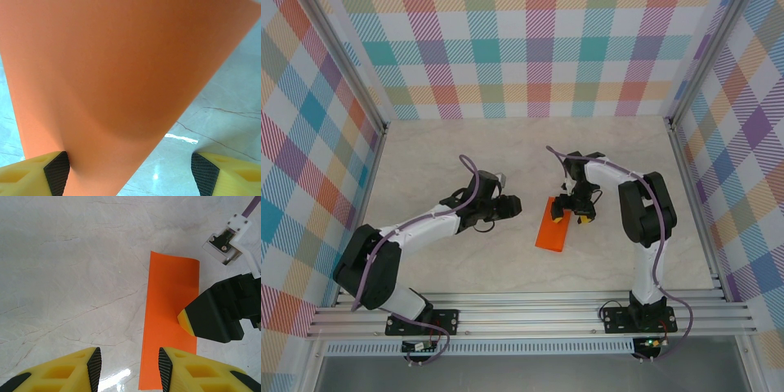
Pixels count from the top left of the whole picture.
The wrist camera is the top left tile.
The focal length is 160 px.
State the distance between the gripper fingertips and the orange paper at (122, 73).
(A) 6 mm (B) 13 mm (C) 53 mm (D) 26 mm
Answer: C
